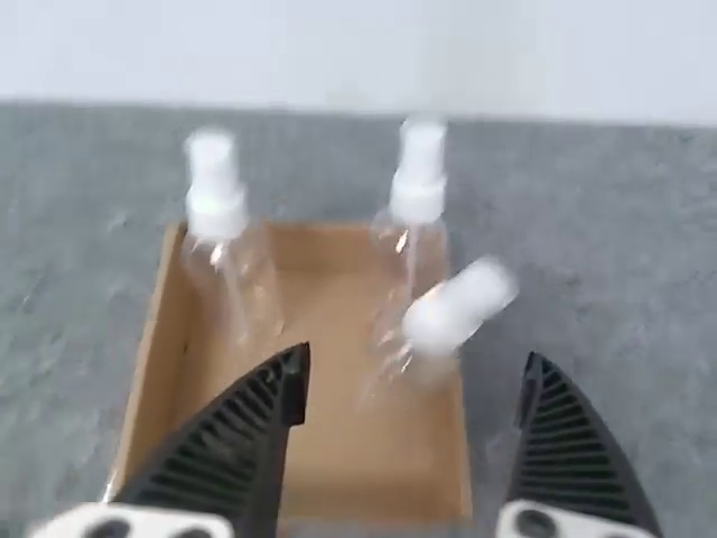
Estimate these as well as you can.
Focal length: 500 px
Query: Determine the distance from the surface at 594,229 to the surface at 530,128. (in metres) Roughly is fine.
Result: 0.11
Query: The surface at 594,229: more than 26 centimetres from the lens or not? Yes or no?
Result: Yes.
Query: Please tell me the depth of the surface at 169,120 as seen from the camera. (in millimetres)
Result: 397
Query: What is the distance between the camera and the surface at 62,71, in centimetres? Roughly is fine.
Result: 38
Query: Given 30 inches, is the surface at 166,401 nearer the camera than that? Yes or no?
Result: Yes.
